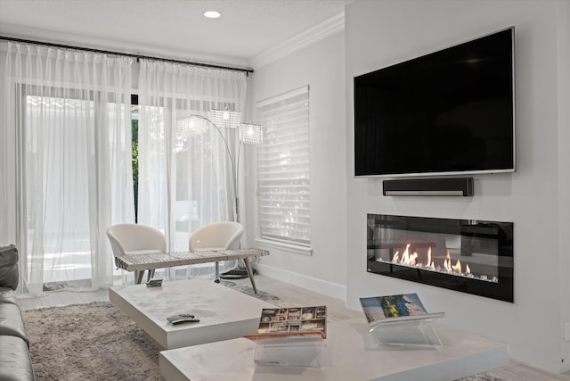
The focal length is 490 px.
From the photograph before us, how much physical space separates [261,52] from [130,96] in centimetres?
164

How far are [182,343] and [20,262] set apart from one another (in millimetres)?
3196

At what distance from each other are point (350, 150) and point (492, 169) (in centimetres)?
152

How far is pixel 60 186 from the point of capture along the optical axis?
509cm

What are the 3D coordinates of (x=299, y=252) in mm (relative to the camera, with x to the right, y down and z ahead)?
(161, 672, 5348)

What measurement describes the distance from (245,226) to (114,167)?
176 centimetres

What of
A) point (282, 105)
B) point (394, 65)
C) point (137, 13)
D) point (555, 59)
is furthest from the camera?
point (282, 105)

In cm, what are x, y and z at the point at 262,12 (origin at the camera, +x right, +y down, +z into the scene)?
(-21, -166, 456)

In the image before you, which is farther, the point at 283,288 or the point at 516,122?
the point at 283,288

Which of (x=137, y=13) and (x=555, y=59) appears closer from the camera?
(x=555, y=59)

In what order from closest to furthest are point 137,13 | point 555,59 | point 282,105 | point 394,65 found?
point 555,59, point 394,65, point 137,13, point 282,105

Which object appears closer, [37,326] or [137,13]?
[37,326]

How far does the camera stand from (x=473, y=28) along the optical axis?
3184mm

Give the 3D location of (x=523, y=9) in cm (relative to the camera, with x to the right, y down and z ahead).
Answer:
(139, -106, 286)

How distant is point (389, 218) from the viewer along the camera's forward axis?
3881 millimetres

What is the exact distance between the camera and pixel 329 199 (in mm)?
4906

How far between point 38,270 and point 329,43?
3707mm

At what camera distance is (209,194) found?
5996 mm

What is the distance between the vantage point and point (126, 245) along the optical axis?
16.6 feet

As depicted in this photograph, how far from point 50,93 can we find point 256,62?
7.96 ft

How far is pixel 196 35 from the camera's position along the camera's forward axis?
208 inches

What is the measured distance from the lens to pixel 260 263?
609 cm

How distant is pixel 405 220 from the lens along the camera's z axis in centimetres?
374
